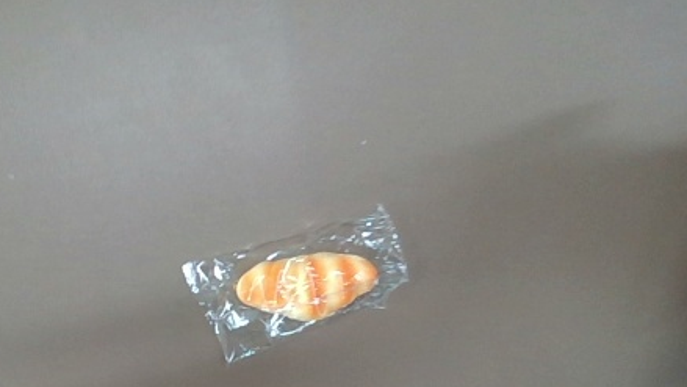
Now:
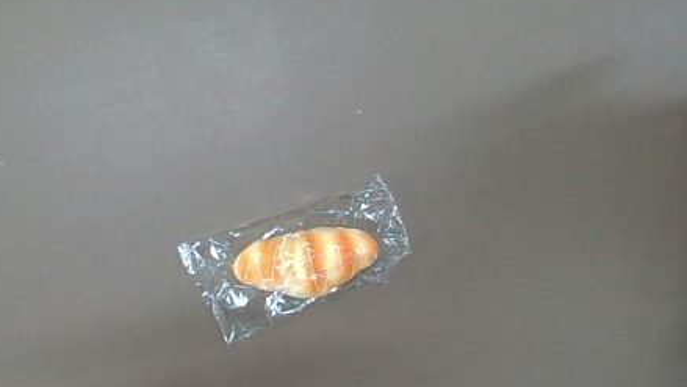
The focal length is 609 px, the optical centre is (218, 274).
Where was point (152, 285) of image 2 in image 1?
[156, 303]
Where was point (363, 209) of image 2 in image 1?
[365, 236]
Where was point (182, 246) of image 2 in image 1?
[186, 265]
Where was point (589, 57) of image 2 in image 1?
[584, 100]
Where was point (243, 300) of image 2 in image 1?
[245, 320]
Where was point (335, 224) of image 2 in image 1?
[337, 251]
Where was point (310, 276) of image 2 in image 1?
[312, 300]
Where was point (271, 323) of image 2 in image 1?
[271, 343]
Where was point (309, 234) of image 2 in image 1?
[312, 259]
